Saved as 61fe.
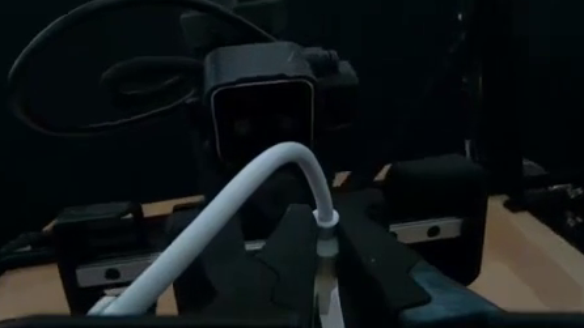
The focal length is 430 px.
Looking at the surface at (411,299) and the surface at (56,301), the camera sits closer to the surface at (411,299).
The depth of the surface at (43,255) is 0.58 m.
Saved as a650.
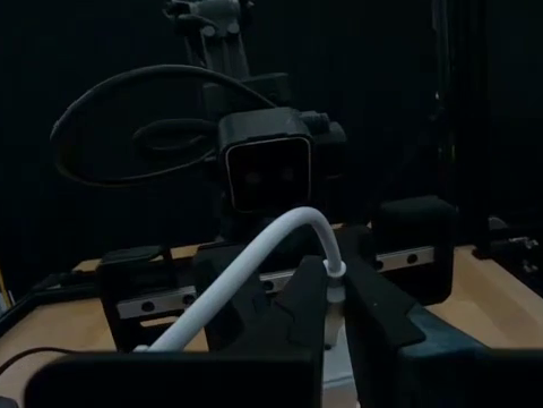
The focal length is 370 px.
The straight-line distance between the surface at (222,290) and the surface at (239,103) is 0.18 m.
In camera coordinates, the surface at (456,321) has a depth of 0.38 m.
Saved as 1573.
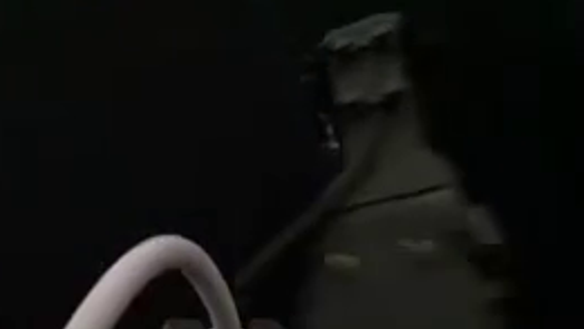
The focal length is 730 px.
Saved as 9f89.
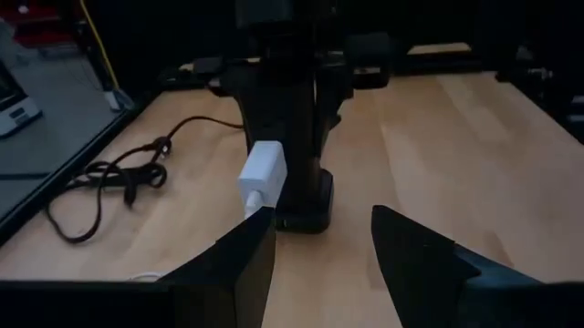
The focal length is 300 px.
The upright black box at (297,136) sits 0.25 m from the camera.
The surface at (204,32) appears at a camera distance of 1.04 m.
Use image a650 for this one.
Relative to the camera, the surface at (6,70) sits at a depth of 1.05 m.
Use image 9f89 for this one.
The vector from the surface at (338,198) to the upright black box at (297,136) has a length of 0.14 m.
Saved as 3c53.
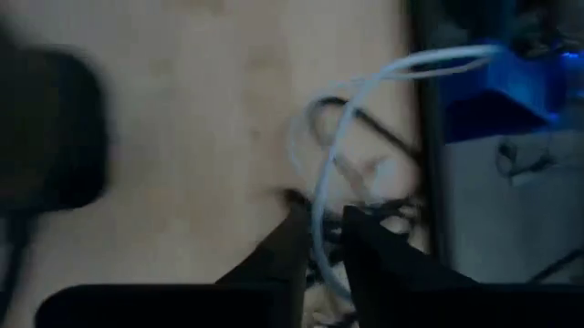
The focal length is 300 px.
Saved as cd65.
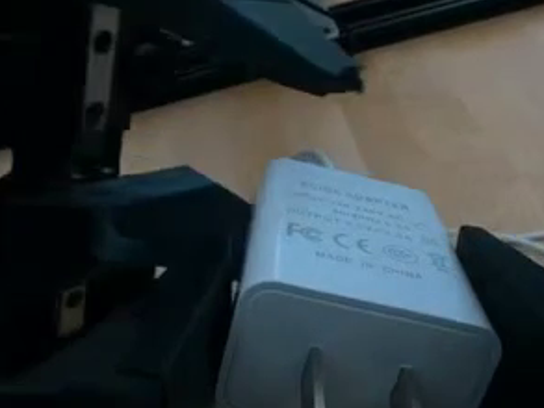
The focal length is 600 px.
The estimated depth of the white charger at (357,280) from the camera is 0.08 m.
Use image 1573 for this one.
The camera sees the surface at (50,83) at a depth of 1.21 m.
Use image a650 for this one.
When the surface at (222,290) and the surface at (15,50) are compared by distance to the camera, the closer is the surface at (222,290).
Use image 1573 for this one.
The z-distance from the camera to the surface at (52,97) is 1.21 m.
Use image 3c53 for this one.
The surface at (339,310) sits 0.22 m from the camera.
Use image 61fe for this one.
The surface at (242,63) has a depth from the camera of 0.18 m.
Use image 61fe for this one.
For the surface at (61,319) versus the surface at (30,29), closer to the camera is the surface at (61,319).
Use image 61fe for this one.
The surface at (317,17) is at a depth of 0.90 m.
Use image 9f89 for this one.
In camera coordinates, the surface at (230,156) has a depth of 0.45 m.
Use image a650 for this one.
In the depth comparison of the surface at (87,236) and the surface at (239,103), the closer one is the surface at (239,103).
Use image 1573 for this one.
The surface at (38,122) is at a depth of 1.22 m.
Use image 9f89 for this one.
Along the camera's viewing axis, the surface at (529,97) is 0.49 m out.
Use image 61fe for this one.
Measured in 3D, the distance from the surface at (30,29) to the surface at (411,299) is 1.18 m.
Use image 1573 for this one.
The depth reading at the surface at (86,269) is 1.25 m.
